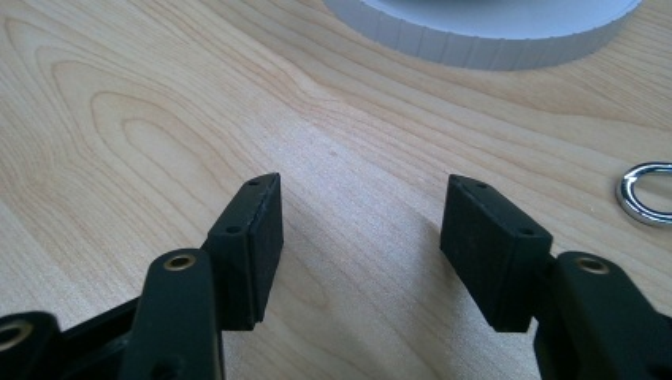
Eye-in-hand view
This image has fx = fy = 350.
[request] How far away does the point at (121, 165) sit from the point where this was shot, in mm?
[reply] Maybe 122 millimetres.
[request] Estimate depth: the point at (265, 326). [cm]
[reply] About 9.5 centimetres from the camera.
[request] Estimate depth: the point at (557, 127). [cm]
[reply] Close to 13.1 centimetres.
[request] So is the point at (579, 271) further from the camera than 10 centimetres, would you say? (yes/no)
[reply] no
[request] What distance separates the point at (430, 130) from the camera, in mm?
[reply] 130 millimetres or so.
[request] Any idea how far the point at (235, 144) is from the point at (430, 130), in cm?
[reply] 7.3 centimetres
